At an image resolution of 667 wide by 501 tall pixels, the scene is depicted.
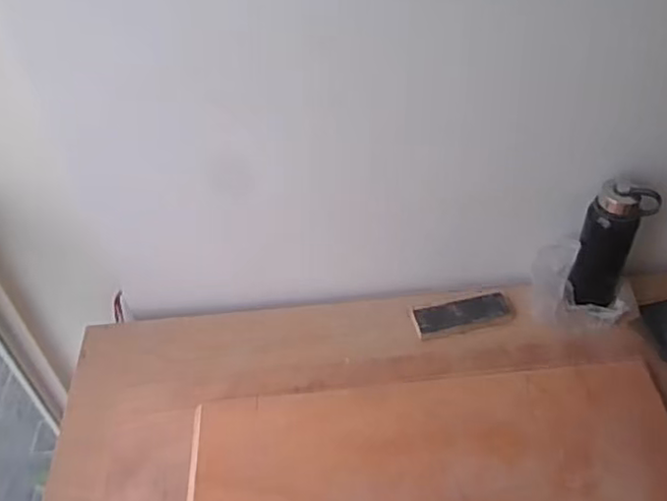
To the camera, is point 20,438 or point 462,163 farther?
point 20,438

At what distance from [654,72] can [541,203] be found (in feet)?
0.972

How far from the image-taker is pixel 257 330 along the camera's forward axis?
3.760 feet

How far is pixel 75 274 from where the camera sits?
3.958 feet

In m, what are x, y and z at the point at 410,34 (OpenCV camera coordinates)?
(0.130, -0.354, 1.052)

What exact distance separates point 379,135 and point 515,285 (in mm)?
375

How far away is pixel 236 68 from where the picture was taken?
3.261 ft

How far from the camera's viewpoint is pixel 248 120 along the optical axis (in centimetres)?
105.2

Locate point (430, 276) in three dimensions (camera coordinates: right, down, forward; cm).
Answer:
(18.7, 4.8, 121.3)

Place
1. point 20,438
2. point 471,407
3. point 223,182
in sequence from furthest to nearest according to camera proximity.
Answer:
1. point 20,438
2. point 223,182
3. point 471,407

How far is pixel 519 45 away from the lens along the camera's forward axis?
3.545 ft

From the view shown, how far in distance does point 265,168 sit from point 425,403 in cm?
46.5

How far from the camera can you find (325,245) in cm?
116.2

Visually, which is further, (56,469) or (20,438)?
(20,438)

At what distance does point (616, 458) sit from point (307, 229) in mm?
616

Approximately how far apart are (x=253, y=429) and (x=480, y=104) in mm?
666

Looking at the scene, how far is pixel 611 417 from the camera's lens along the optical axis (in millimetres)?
945

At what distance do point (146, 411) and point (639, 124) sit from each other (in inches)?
37.74

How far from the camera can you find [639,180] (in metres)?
1.128

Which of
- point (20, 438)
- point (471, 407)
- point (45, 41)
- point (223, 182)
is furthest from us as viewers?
point (20, 438)

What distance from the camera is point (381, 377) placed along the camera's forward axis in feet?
3.518

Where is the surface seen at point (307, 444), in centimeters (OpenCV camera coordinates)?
(-3.6, 29.5, 99.4)

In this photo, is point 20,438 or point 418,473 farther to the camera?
point 20,438
